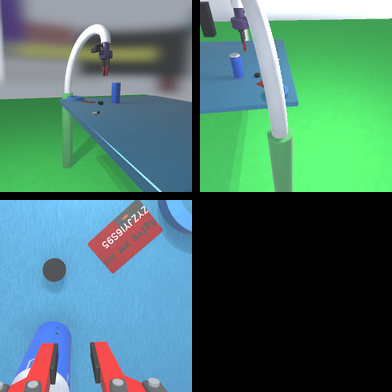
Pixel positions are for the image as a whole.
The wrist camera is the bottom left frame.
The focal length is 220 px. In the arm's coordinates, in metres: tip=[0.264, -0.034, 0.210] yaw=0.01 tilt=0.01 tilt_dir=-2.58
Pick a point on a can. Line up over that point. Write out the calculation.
Can: at (46, 336)
Going straight down, the gripper lands at: (74, 296)
Gap right in the image: about -0.033 m
Gap up in the image: about -0.034 m
Image right, in the arm's axes = (cos(yaw), sin(yaw)) = (cos(0.01), sin(0.01)) = (1.000, 0.010)
Image up, in the arm's axes = (-sin(yaw), cos(yaw)) = (-0.010, 1.000)
Move = gap right * image right + gap up * image up = -0.033 * (1.000, 0.010) + (-0.034) * (-0.010, 1.000) = (-0.033, -0.034) m
Target = tip + move = (0.264, -0.034) + (-0.033, -0.034) = (0.231, -0.068) m
Length of the move = sqrt((-0.033)^2 + (-0.034)^2) = 0.047 m
Lined up to begin with (within 0.02 m)? 0.047 >= 0.02, so no
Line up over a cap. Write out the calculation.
Cap: at (54, 270)
Going straight down, the gripper lands at: (74, 296)
Gap right in the image: about -0.025 m
Gap up in the image: about 0.039 m
Image right, in the arm's axes = (cos(yaw), sin(yaw)) = (cos(0.01), sin(0.01)) = (1.000, 0.010)
Image up, in the arm's axes = (-sin(yaw), cos(yaw)) = (-0.010, 1.000)
Move = gap right * image right + gap up * image up = -0.025 * (1.000, 0.010) + 0.039 * (-0.010, 1.000) = (-0.025, 0.039) m
Target = tip + move = (0.264, -0.034) + (-0.025, 0.039) = (0.239, 0.005) m
Length of the move = sqrt((-0.025)^2 + 0.039^2) = 0.046 m
Lined up to begin with (within 0.02 m)? 0.046 >= 0.02, so no
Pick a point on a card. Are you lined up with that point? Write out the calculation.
Card: at (125, 236)
Going straight down, the gripper lands at: (74, 296)
Gap right in the image: about 0.071 m
Gap up in the image: about 0.079 m
Image right, in the arm's axes = (cos(yaw), sin(yaw)) = (cos(0.01), sin(0.01)) = (1.000, 0.010)
Image up, in the arm's axes = (-sin(yaw), cos(yaw)) = (-0.010, 1.000)
Move = gap right * image right + gap up * image up = 0.071 * (1.000, 0.010) + 0.079 * (-0.010, 1.000) = (0.070, 0.080) m
Target = tip + move = (0.264, -0.034) + (0.070, 0.080) = (0.334, 0.046) m
Length of the move = sqrt(0.070^2 + 0.080^2) = 0.106 m
Lined up (within 0.02 m)? 0.106 >= 0.02, so no
